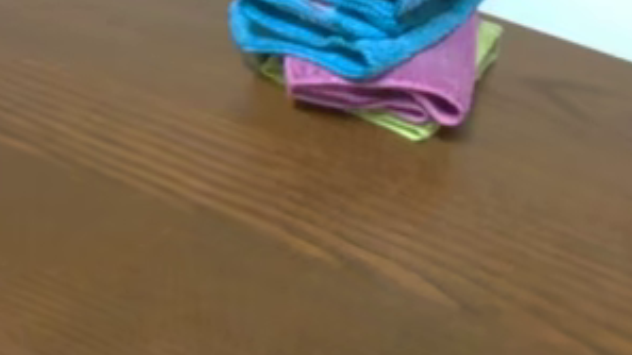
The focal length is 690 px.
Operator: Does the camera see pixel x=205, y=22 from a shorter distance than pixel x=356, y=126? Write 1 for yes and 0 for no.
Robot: 0
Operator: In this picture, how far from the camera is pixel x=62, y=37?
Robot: 47.5cm
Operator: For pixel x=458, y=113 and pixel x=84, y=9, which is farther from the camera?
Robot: pixel x=84, y=9
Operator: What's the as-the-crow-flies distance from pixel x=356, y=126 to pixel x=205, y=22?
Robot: 15.3cm
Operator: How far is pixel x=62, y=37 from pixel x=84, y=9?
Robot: 4.2cm
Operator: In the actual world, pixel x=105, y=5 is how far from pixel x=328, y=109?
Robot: 18.4cm
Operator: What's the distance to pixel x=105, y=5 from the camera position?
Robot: 51.6cm
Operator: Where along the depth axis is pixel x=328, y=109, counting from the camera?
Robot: 44.7cm
